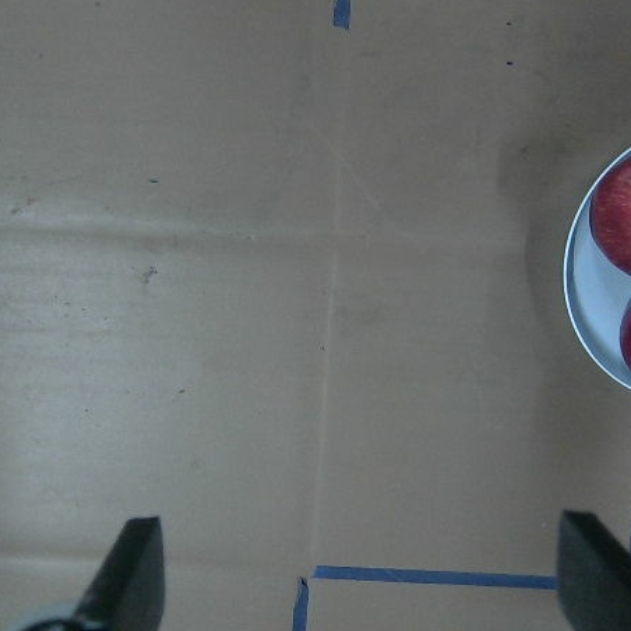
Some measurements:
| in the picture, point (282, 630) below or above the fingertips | below |
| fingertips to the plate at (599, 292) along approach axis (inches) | 10.5 |
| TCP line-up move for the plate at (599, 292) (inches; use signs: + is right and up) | [6.9, 1.3] |
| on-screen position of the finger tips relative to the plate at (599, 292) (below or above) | below |
